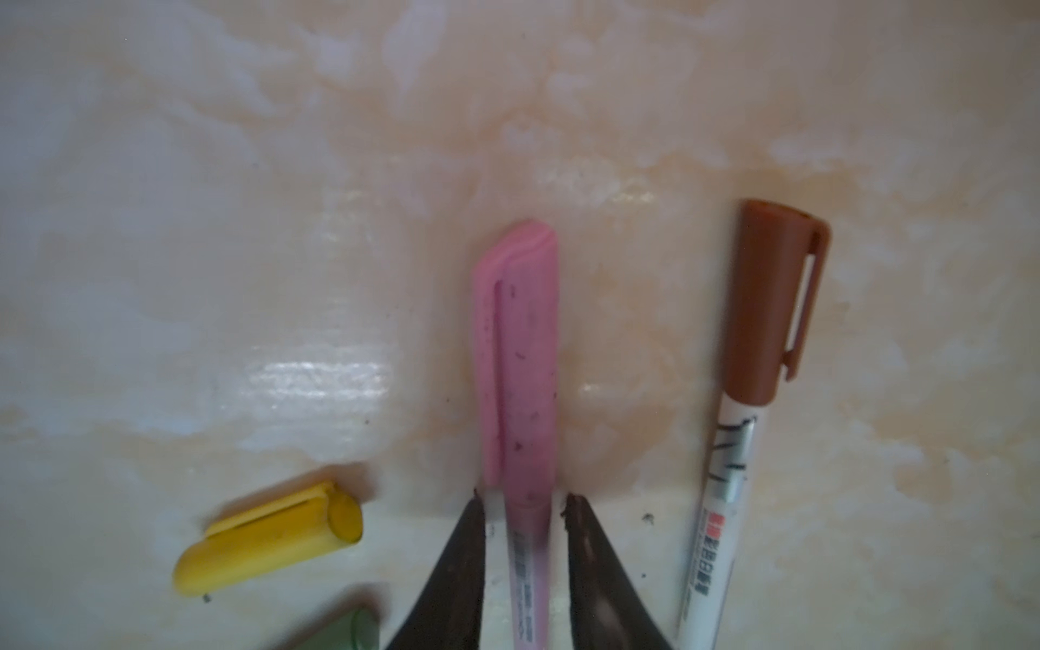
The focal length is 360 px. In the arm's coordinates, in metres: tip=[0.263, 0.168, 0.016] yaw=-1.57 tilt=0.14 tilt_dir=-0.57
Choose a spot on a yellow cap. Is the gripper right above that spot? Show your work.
Yellow cap: at (305, 524)
Going straight down, the gripper lands at: (521, 516)
Offset right in the picture ≈ -0.050 m
Offset up in the picture ≈ 0.008 m, after correcting for the viewing angle (in raw pixels, the point is below the landing spot)
Picture right, in the arm's axes = (cos(yaw), sin(yaw)) = (cos(-1.57), sin(-1.57)) = (0.001, -1.000)
Picture up, in the arm's axes = (-sin(yaw), cos(yaw)) = (1.000, 0.001)
Move = offset right × picture right + offset up × picture up = -0.050 × (0.001, -1.000) + 0.008 × (1.000, 0.001) = (0.008, 0.050) m
New position = tip + move = (0.263, 0.168) + (0.008, 0.050) = (0.271, 0.218) m
Distance to move = √(0.008² + 0.050²) = 0.051 m
Lined up (within 0.02 m)? 0.051 ≥ 0.02, so no
